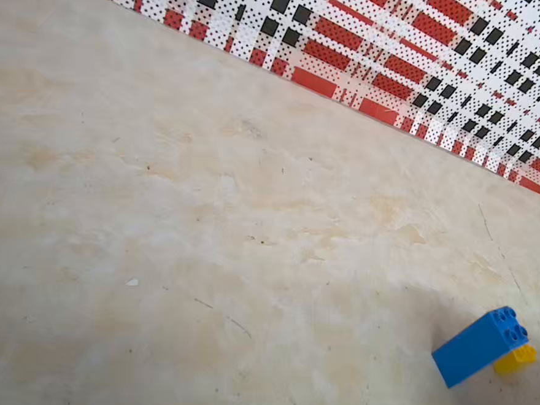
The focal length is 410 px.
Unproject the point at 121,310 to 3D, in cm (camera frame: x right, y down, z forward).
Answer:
(-9.0, 6.4, 29.0)

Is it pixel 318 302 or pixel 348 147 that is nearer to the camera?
pixel 318 302

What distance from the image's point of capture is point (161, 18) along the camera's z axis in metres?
0.542

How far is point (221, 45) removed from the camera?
563 mm

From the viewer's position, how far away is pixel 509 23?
0.520 meters

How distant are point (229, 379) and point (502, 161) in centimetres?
63.9

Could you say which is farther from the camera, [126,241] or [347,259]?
[347,259]

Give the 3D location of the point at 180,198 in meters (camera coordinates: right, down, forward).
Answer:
(-0.069, -0.004, 0.363)

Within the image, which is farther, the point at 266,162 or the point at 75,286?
the point at 266,162

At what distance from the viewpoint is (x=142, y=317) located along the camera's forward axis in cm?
29.2

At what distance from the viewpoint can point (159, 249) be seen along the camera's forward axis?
1.069 ft

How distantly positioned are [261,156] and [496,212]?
38.3cm

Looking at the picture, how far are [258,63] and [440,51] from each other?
26.1 cm

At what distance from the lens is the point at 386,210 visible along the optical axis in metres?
0.468

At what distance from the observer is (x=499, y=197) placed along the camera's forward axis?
61.2 centimetres

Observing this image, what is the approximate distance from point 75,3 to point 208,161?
21.3cm

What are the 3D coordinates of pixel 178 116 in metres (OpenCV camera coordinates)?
(-0.083, -0.077, 0.422)

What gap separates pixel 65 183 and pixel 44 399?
0.140 meters

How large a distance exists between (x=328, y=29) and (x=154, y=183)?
1.061ft

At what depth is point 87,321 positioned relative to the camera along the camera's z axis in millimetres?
279

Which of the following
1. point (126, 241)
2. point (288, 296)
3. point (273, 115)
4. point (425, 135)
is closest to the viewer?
point (126, 241)

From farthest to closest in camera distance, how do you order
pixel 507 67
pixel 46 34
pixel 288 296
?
pixel 507 67
pixel 46 34
pixel 288 296

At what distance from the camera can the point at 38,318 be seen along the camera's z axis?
10.67 inches
